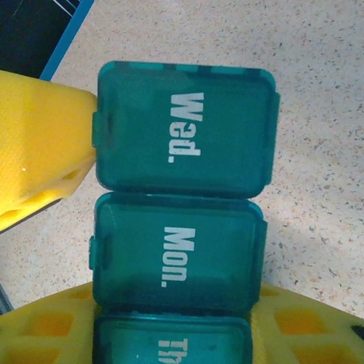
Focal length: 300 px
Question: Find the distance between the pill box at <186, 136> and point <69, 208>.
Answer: approximately 14.7in

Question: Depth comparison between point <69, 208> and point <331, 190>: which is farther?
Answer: point <69, 208>

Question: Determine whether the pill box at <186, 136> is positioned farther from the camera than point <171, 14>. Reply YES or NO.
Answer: NO

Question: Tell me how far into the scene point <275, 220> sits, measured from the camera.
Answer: approximately 9.8in

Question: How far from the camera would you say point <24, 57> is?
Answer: approximately 23.1in

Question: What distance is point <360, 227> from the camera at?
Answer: approximately 8.5in

